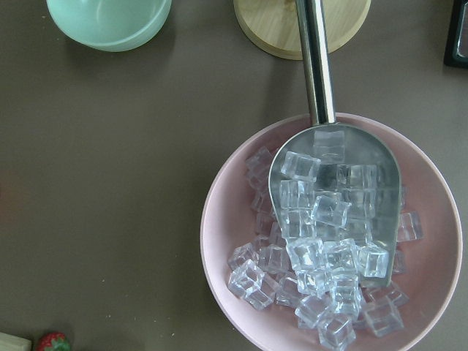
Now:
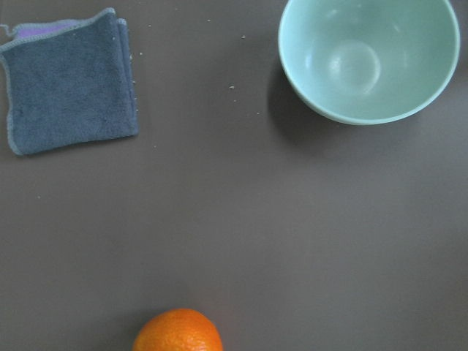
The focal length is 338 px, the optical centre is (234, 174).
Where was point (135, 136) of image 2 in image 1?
out of view
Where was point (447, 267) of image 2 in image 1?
[165, 170]
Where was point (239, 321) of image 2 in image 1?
[14, 190]
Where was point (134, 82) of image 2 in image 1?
out of view
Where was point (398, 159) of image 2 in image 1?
[148, 86]
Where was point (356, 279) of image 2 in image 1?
[100, 170]
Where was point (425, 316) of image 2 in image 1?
[142, 203]
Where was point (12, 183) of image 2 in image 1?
out of view
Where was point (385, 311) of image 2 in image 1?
[115, 196]
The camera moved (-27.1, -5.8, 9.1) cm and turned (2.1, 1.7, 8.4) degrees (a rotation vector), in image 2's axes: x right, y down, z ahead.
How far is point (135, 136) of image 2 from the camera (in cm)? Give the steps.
In image 1: out of view, so can't triangulate
Depth by eye ≈ 32.8 cm
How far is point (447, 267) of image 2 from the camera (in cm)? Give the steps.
In image 1: (165, 170)
Lens distortion: small
Without the rotation = (165, 170) rotated by (-2.1, -1.7, -8.4) degrees = (156, 193)
Parallax in x = 156 − 447 = -291 px
Pixels from centre = 156 − 234 = -78 px
Depth = (focal length × move right − pixels from centre × move ahead) ÷ parallax = (338 × (-27.1) − (-78) × 9.1) ÷ (-291) = (-9159.8 − (-709.8)) ÷ (-291) = -8450 ÷ (-291) = 29.0 cm
